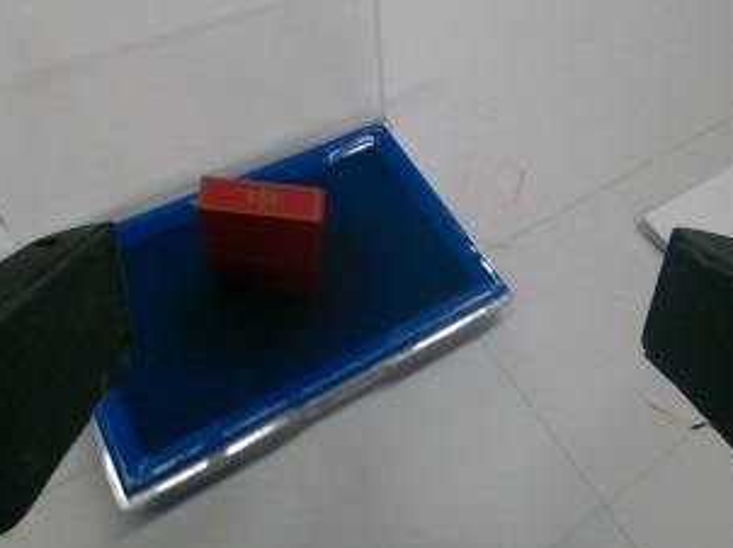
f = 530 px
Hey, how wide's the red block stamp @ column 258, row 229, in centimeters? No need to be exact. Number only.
3
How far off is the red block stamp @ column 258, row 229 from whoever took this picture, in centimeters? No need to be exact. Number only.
14
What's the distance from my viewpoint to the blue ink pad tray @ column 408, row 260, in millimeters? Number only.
180
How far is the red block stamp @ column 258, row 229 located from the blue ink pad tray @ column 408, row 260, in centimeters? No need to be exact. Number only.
6
